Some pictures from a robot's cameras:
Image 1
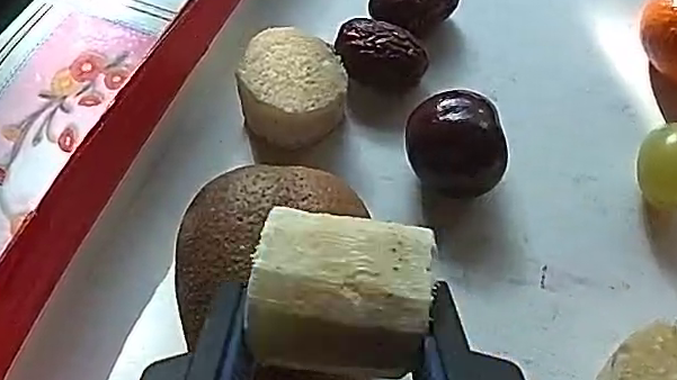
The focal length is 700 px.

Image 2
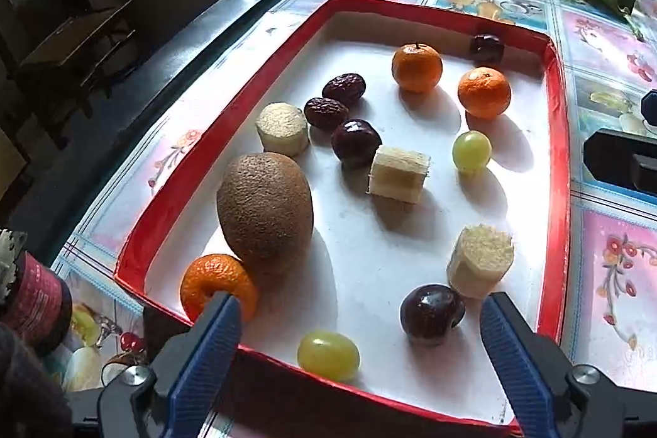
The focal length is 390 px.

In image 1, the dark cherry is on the right.
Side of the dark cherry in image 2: right.
